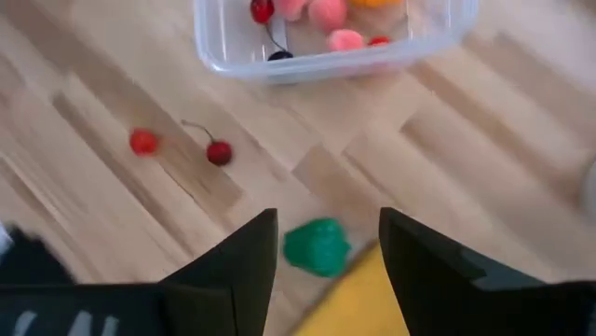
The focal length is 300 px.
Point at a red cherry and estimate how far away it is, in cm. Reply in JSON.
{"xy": [143, 139], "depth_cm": 28.8}
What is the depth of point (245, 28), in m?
0.285
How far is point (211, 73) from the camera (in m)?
0.292
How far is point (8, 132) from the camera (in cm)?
33.9
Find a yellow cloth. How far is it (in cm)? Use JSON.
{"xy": [358, 312], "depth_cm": 25.4}
